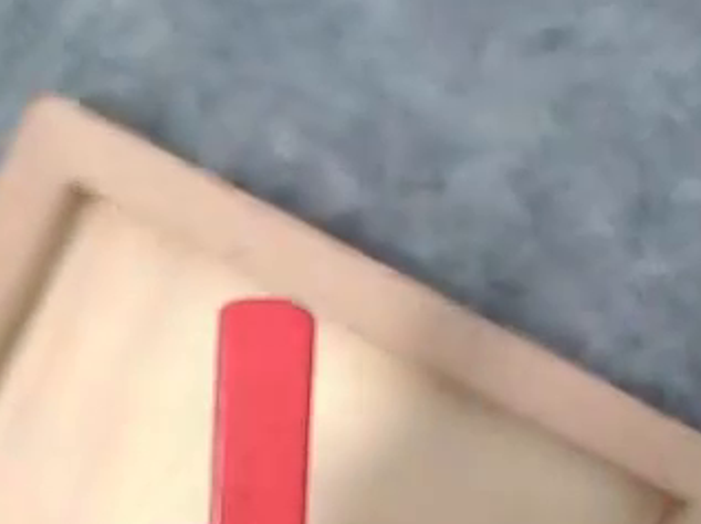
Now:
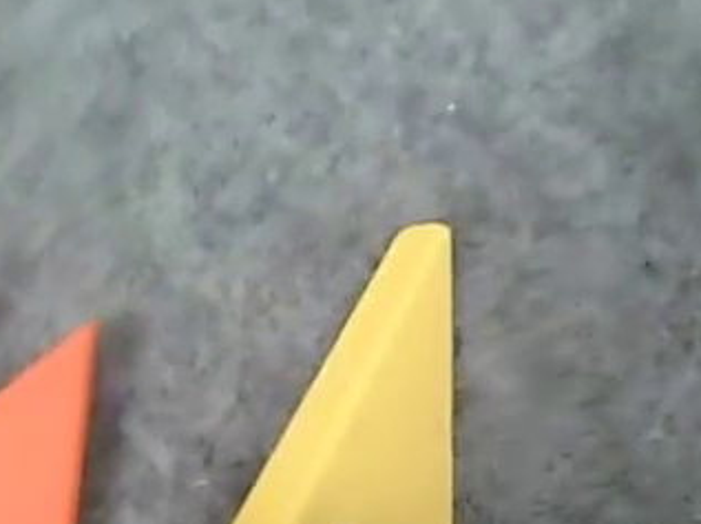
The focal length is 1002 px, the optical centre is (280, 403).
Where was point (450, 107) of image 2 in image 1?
out of view
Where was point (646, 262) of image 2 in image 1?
out of view
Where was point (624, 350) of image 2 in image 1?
out of view
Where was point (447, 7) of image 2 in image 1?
out of view
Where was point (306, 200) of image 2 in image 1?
out of view
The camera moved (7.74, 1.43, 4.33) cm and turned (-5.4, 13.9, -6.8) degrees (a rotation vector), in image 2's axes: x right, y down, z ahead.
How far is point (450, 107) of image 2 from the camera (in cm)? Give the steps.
Same point in image 1: out of view, so can't triangulate
Depth by eye ≈ 14.8 cm
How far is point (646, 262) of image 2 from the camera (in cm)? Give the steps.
Same point in image 1: out of view, so can't triangulate
Depth by eye ≈ 15.7 cm
